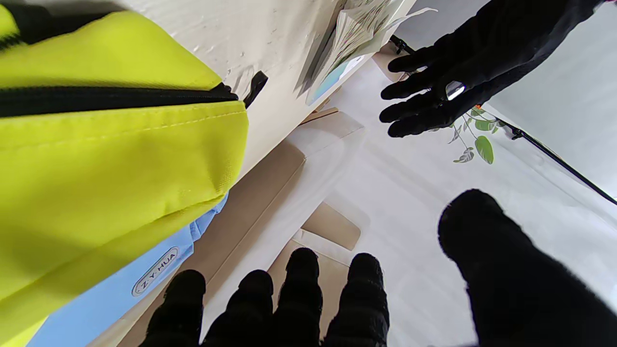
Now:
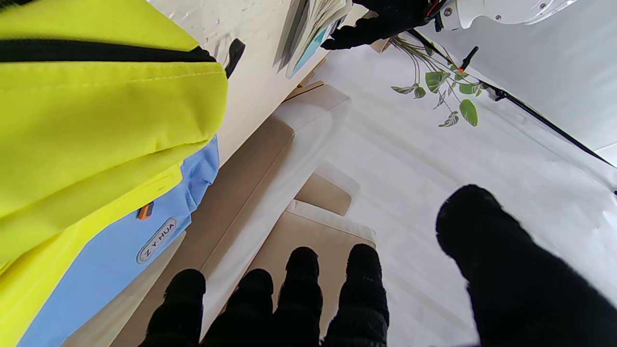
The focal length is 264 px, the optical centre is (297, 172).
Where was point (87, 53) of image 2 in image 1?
[98, 100]
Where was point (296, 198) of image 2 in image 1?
[303, 228]
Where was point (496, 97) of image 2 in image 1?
[513, 136]
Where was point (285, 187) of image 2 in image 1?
[293, 214]
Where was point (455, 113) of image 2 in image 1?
[470, 150]
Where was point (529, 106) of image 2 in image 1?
[547, 147]
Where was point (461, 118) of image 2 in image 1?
[476, 155]
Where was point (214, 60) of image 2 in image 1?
[236, 97]
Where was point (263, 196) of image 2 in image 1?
[269, 223]
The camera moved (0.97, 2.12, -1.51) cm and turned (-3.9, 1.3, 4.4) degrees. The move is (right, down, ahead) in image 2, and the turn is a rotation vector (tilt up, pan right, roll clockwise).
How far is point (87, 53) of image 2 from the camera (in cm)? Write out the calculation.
Match in image 1: (98, 100)
Lens distortion: small
With the camera's turn undone = (98, 100) rotated by (3.9, -1.3, -4.4) degrees = (79, 95)
Disparity in y = 95 - 53 = 42 px
Pixels from centre = 95 - 172 = -77 px
Depth = (focal length × move down - pixels from centre × move ahead) / disparity = (264 × 2.12 - (-77) × (-1.51)) / 42 = (559.68 - 116.27) / 42 = 443.41 / 42 = 10.6 cm
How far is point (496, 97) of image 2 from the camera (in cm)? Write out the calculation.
Match in image 1: (513, 136)
Lens distortion: small
With the camera's turn undone = (513, 136) rotated by (3.9, -1.3, -4.4) degrees = (502, 102)
Disparity in x = 502 - 496 = 6 px, too small to triangulate
Estimated depth ≈ 97.2 cm
